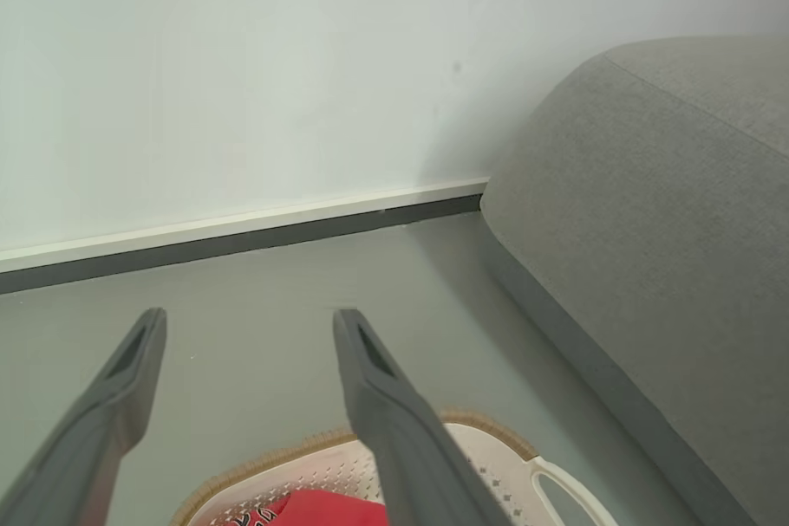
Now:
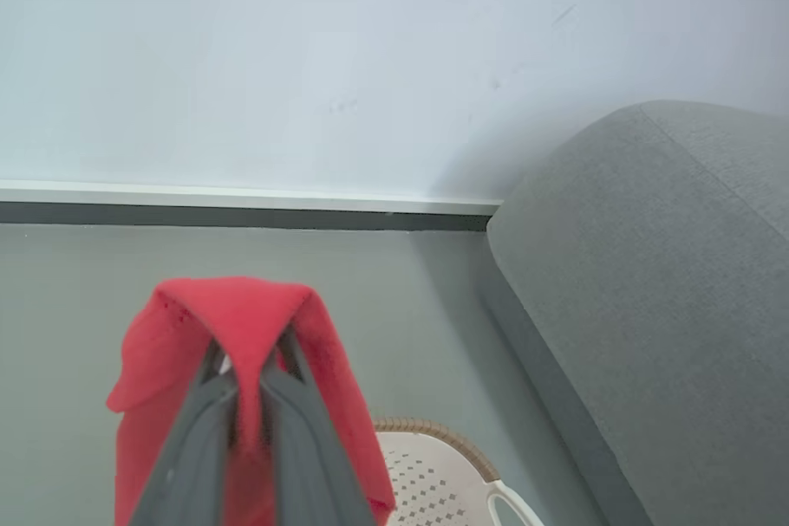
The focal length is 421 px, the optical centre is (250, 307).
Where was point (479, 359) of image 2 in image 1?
[501, 337]
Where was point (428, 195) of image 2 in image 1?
[416, 185]
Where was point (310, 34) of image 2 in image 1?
[263, 57]
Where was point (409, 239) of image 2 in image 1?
[407, 232]
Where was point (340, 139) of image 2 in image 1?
[314, 149]
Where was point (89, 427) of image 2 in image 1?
[120, 475]
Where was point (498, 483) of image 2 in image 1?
[538, 459]
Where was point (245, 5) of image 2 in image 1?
[195, 44]
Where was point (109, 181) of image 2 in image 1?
[101, 233]
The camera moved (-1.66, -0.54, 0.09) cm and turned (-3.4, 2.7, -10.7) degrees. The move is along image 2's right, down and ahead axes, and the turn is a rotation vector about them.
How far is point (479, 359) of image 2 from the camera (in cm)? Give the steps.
Same point in image 1: (501, 337)
Lens distortion: small
Corrected for the turn = (501, 337) rotated by (3.4, -2.7, 10.7) degrees = (466, 354)
Parallax in x = 466 − 479 = -13 px
Pixels from centre = 466 − 250 = 216 px
Depth = (focal length × move right − pixels from centre × move ahead) / parallax = (421 × (-1.66) − 216 × 0.09) / (-13) = (-698.86 − 19.44) / (-13) = -718.3 / (-13) = 55.3 cm
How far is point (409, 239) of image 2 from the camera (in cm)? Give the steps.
Same point in image 1: (407, 232)
Lens distortion: small
Corrected for the turn = (407, 232) rotated by (3.4, -2.7, 10.7) degrees = (400, 236)
Parallax in x = 400 − 409 = -9 px, too small to triangulate
Depth by eye ≈ 67.1 cm
